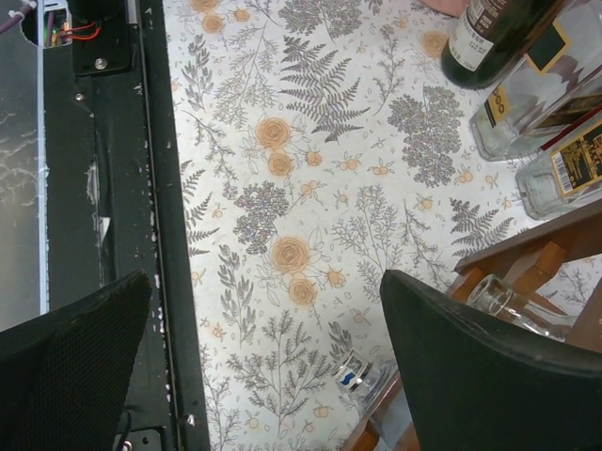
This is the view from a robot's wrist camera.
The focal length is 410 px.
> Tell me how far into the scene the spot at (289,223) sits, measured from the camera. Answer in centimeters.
It's roughly 45.2 centimeters from the lens.
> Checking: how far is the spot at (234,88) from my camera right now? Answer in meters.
0.494 meters, roughly.
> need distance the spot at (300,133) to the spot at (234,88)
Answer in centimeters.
It comes to 10.1 centimeters.
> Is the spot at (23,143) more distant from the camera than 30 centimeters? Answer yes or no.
Yes
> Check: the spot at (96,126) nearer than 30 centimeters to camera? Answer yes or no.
No
